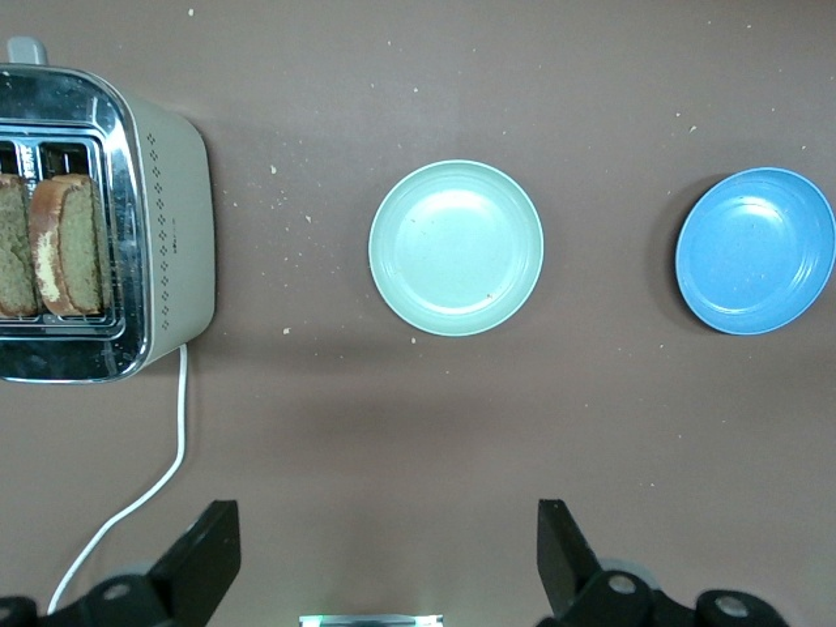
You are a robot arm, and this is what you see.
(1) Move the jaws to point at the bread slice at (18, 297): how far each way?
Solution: left: 0.301m / up: 0.060m
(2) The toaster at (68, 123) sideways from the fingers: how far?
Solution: left: 0.256m
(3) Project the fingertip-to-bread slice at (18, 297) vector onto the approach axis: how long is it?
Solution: 0.228m
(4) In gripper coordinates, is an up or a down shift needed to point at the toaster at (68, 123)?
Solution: up
